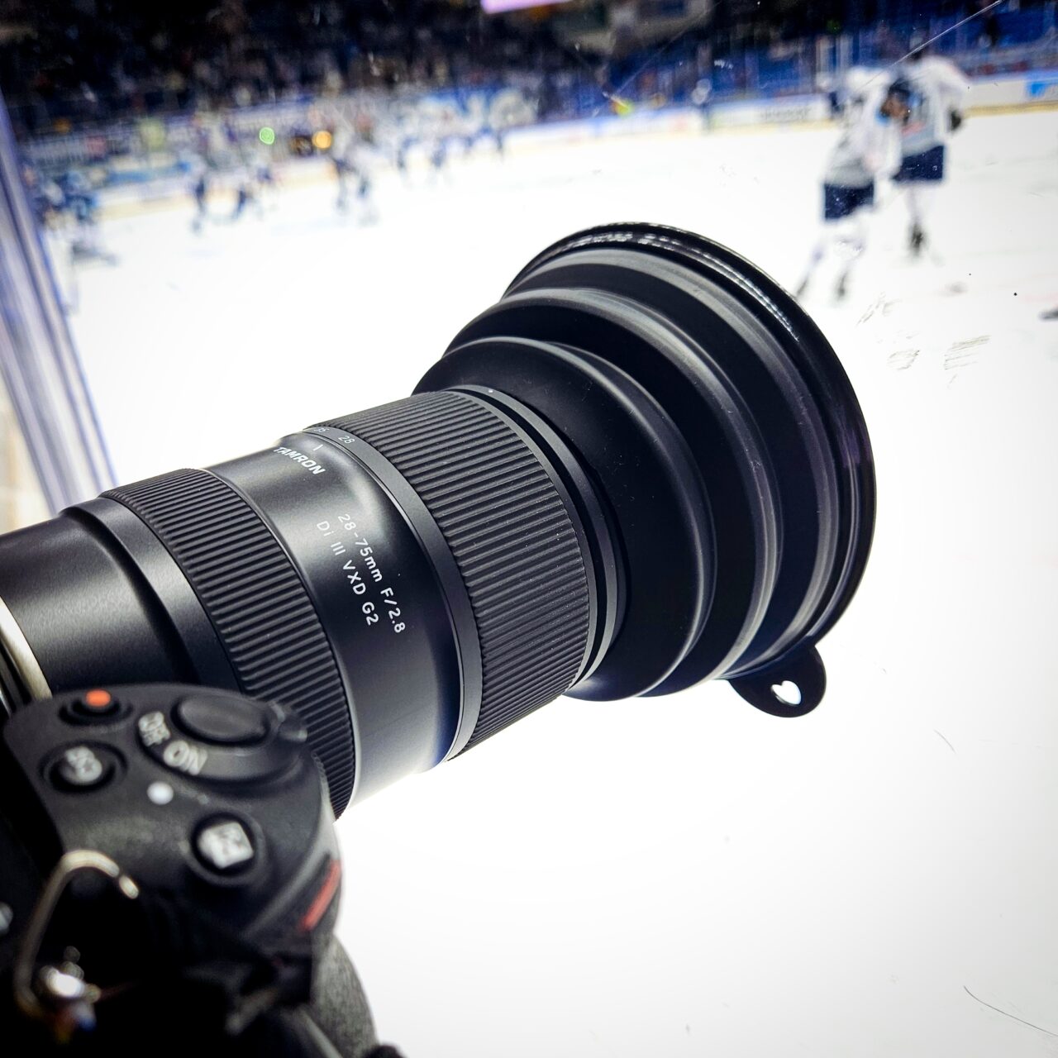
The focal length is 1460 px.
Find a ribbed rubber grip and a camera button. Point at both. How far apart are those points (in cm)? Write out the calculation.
Ribbed rubber grip: pixel (495, 540), depth ≈ 32.5 cm
Camera button: pixel (222, 721), depth ≈ 25.6 cm
Offset in the image plane ≈ 5.6 cm
Depth offset = 32.5 − 25.6 = 6.9 cm
Distance = √(offset in the image plane² + depth offset²) = √(5.6² + 6.9²) = 8.9 cm
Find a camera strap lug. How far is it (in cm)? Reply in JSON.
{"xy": [66, 978], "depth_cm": 21.6}
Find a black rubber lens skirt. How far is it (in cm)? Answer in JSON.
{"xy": [691, 453], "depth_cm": 34.0}
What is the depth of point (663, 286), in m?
0.356
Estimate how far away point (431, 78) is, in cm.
46.6
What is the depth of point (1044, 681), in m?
0.363
